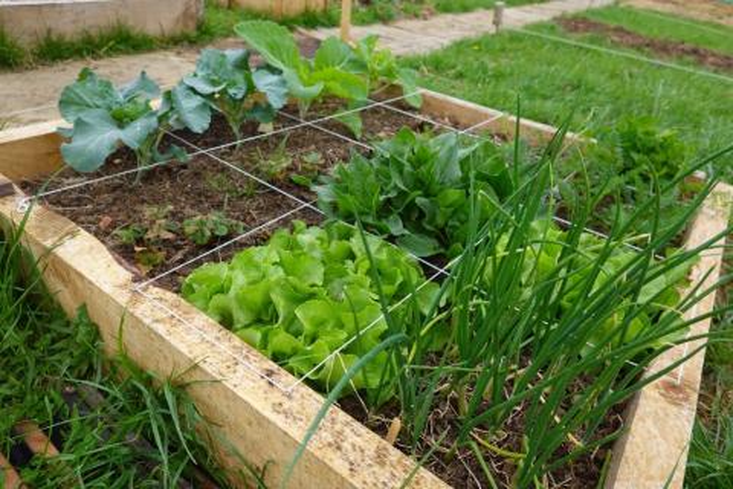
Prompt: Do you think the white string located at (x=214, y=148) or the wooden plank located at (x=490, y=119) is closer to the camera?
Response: The white string.

